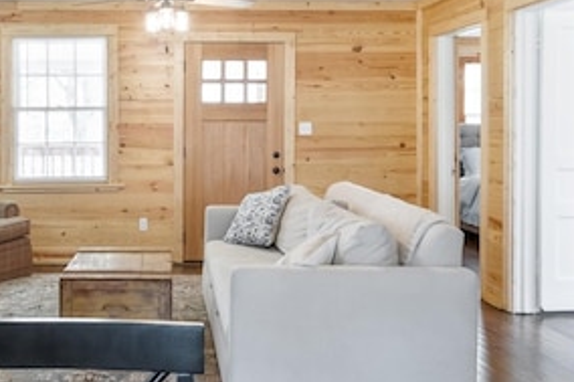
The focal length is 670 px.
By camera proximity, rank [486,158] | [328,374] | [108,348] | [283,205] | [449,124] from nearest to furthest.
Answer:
[108,348] < [328,374] < [283,205] < [486,158] < [449,124]

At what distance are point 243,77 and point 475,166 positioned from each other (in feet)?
10.5

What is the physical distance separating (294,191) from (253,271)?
1.81m

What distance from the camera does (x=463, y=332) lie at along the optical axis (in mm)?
2962

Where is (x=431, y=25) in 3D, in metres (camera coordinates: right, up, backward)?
(1.25, 1.49, -6.14)

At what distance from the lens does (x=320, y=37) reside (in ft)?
20.6

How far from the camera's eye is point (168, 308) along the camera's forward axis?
363 centimetres

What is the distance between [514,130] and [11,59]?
4205 mm

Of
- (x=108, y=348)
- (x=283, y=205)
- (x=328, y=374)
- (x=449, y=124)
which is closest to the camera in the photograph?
(x=108, y=348)

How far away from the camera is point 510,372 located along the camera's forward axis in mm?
3827

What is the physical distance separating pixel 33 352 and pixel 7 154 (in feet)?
16.5

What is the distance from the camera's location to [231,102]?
6.26 m

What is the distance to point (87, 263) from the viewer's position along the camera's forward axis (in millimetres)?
3868

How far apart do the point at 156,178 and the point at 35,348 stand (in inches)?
194

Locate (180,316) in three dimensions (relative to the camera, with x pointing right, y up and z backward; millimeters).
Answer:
(-703, -802, -4359)

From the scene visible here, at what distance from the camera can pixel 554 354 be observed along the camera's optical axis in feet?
13.7

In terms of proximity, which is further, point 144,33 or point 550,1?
point 144,33

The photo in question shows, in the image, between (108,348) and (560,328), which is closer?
(108,348)

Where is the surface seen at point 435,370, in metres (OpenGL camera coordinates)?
(0.58, -0.72, -2.97)

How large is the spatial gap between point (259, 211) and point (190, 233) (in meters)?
2.08

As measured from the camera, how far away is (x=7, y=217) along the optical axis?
17.8 feet

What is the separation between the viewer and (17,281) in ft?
17.0

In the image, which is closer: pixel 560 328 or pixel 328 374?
pixel 328 374
